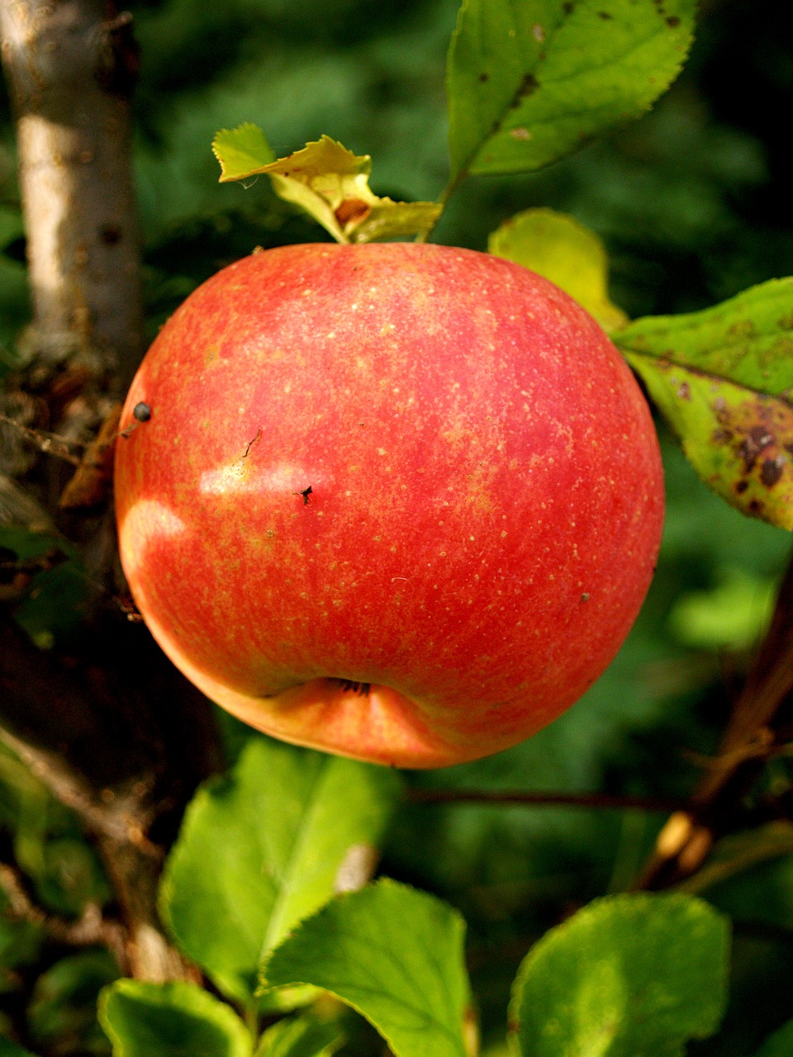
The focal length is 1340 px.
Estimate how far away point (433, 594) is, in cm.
17.9
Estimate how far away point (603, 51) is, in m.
0.201
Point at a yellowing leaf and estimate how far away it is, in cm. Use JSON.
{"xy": [325, 185], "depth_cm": 19.6}
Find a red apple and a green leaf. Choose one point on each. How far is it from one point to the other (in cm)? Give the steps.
Red apple: at (386, 497), depth ≈ 17.6 cm
Green leaf: at (268, 853), depth ≈ 24.1 cm
Gap in the image plane ≈ 6.6 cm
Depth gap = 24.1 - 17.6 = 6.5 cm
Total distance = √(gap in the image plane² + depth gap²) = √(6.6² + 6.5²) = 9.3 cm
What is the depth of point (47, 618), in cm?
21.8
